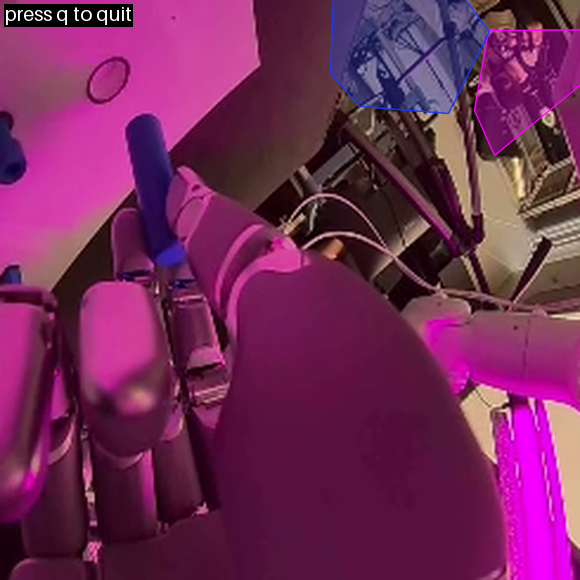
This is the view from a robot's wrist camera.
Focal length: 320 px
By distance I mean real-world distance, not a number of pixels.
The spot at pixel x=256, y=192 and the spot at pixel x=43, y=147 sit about 43.6 cm from each other.
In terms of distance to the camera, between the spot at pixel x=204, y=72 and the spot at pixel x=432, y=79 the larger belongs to the spot at pixel x=432, y=79.
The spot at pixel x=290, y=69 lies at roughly 27.2 cm from the camera.
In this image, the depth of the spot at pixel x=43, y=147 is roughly 11.5 cm.
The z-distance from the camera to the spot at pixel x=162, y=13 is 11.8 cm.
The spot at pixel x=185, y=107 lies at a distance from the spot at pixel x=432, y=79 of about 311.5 cm.
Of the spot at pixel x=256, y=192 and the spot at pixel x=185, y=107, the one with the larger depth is the spot at pixel x=256, y=192.
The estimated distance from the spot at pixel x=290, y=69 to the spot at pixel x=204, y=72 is 11.8 cm.
